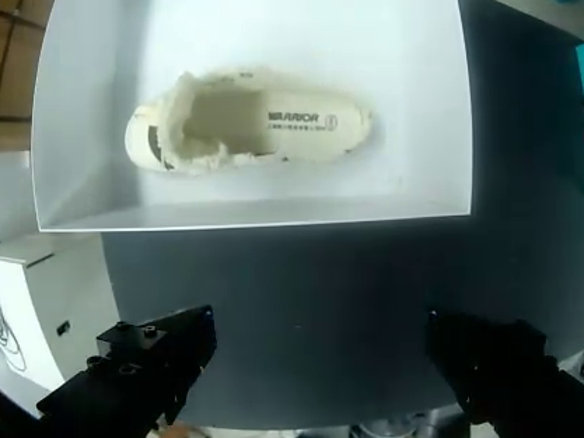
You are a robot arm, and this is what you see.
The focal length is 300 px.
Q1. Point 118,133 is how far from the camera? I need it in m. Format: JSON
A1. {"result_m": 0.316}

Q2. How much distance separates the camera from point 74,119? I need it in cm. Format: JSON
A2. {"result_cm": 24.2}

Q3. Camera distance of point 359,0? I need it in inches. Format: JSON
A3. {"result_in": 11.4}

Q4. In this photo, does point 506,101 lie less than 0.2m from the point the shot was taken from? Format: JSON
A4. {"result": false}

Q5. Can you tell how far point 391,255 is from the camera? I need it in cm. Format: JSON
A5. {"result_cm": 34.8}

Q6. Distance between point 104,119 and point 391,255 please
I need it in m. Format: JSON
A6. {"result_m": 0.391}

